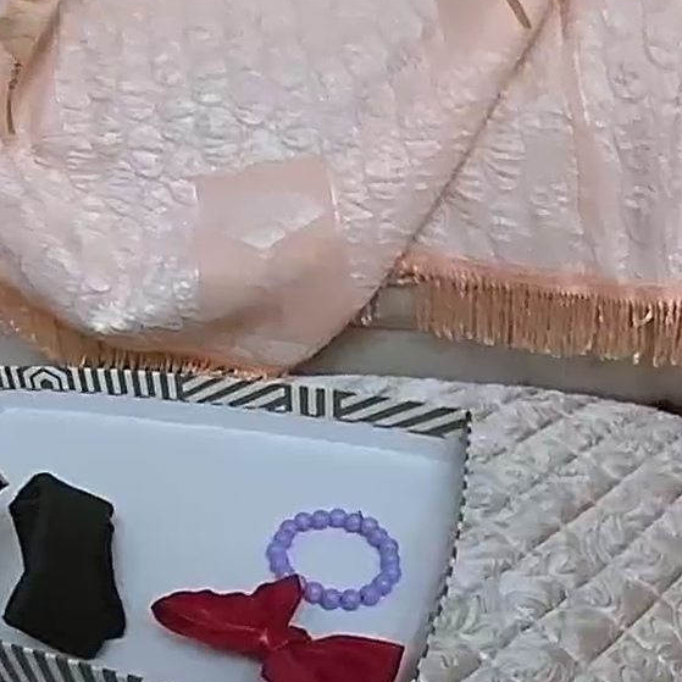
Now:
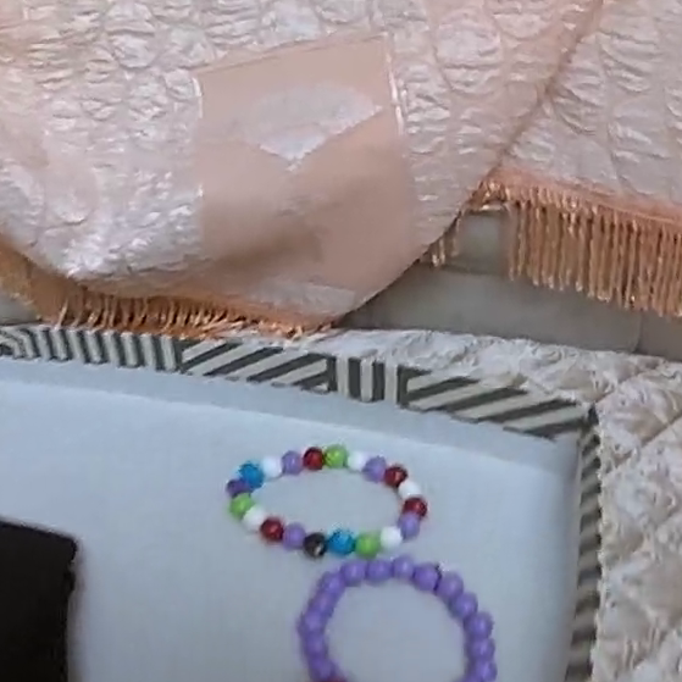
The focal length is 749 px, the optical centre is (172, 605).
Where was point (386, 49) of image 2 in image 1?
[329, 168]
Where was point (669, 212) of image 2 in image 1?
[533, 276]
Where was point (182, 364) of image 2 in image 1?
[181, 394]
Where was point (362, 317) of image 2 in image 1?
[312, 366]
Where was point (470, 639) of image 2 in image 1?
[383, 555]
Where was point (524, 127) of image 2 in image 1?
[426, 221]
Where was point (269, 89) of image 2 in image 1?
[246, 197]
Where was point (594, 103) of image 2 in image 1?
[477, 200]
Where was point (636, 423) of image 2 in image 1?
[511, 430]
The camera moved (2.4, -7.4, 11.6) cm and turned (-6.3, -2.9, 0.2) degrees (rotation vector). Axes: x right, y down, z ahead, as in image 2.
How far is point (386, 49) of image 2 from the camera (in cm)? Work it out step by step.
In image 1: (329, 168)
Lens distortion: too large to triangulate
Depth ≈ 24.8 cm
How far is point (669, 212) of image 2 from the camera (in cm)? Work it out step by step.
In image 1: (533, 276)
Lens distortion: too large to triangulate
Depth ≈ 24.5 cm
